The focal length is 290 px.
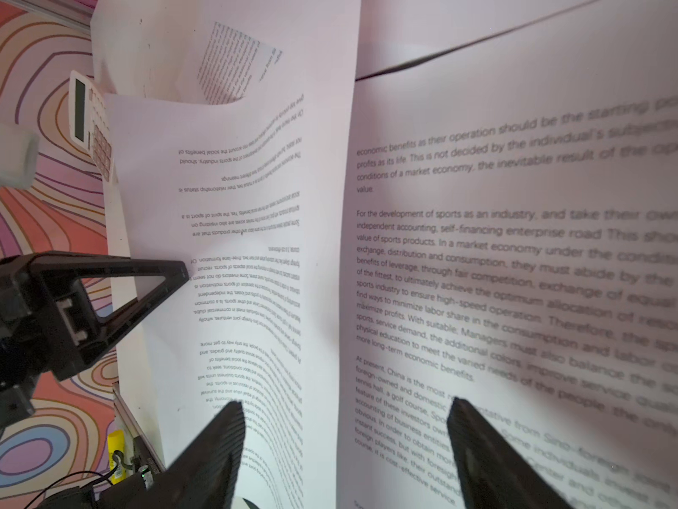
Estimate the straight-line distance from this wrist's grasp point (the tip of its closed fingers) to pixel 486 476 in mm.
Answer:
44

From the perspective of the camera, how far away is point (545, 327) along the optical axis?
9.8 centimetres

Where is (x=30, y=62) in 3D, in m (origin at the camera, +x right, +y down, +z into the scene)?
(-0.586, -0.342, 0.549)

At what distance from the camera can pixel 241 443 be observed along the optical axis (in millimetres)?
92

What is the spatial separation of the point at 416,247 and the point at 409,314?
0.030 meters

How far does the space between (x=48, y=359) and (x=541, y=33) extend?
284mm

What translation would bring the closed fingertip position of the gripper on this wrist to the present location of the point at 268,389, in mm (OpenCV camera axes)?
(-51, 41, 113)

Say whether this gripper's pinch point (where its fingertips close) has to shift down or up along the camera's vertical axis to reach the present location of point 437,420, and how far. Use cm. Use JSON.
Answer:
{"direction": "down", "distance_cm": 2.0}

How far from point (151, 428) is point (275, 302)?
17.60 inches

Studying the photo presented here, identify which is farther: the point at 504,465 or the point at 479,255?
the point at 479,255

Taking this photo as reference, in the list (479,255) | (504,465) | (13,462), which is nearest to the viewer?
(504,465)

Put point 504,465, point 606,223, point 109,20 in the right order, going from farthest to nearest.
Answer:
point 109,20 → point 606,223 → point 504,465

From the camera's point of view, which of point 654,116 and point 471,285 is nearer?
point 654,116

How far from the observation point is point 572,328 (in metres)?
0.093

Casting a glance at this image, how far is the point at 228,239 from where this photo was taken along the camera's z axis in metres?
0.214

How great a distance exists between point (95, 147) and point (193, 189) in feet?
1.440

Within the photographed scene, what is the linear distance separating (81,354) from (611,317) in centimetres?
26.5

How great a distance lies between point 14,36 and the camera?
53.4cm

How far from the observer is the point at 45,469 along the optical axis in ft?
1.947

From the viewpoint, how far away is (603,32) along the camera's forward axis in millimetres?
82

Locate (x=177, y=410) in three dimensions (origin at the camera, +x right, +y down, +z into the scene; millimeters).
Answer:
(-139, 127, 249)

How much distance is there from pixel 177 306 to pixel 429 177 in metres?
0.210

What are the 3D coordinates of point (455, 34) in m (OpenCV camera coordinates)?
(0.045, -0.079, 0.108)

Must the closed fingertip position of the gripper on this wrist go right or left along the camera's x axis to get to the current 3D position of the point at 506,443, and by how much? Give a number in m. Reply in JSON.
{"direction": "right", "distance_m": 0.042}

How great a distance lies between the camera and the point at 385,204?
136mm

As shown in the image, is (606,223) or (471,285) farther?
(471,285)

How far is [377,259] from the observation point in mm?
143
